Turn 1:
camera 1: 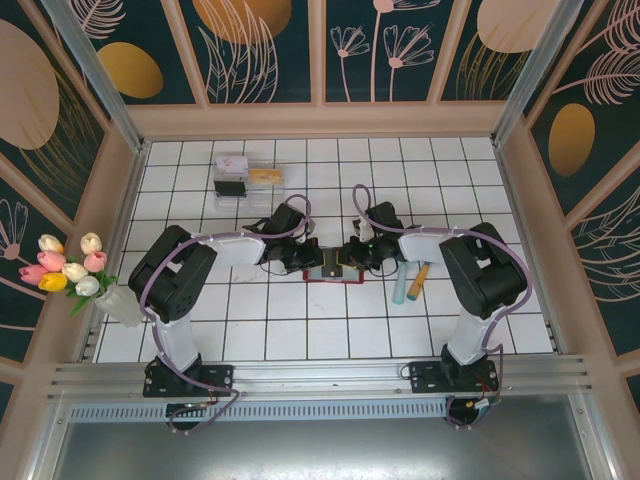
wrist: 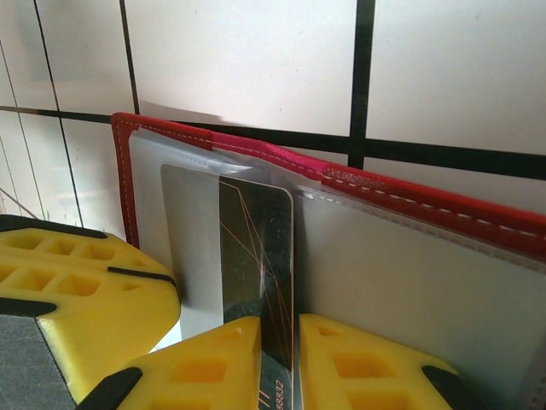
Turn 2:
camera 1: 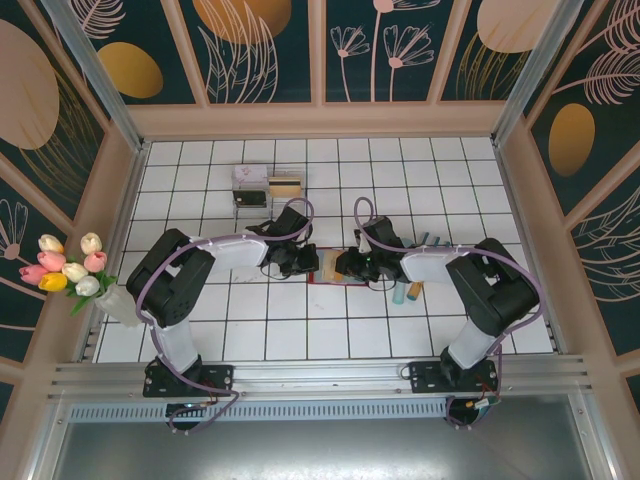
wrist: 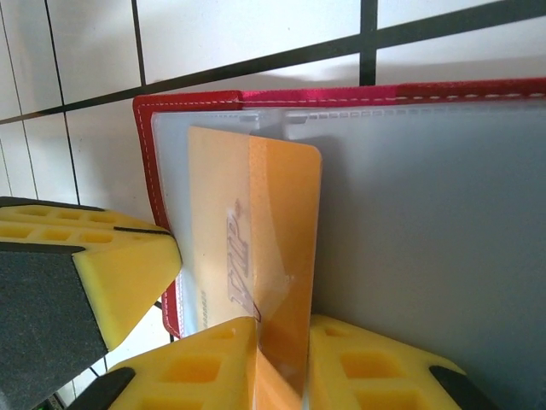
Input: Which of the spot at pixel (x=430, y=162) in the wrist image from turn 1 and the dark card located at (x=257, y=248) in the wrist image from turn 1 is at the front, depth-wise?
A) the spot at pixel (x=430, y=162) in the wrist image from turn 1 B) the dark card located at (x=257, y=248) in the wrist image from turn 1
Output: A) the spot at pixel (x=430, y=162) in the wrist image from turn 1
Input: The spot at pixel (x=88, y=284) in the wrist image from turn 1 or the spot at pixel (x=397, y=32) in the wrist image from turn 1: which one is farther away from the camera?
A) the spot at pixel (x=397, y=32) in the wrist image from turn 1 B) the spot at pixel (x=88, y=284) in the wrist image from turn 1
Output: B) the spot at pixel (x=88, y=284) in the wrist image from turn 1
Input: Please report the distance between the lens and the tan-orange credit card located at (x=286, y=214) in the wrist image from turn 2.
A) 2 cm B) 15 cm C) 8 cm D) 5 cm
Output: C) 8 cm
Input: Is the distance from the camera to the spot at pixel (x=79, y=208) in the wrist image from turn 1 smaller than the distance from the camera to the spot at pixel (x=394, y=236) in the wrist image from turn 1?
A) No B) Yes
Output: A) No
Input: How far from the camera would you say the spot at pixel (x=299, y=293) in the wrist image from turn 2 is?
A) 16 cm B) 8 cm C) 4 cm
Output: B) 8 cm
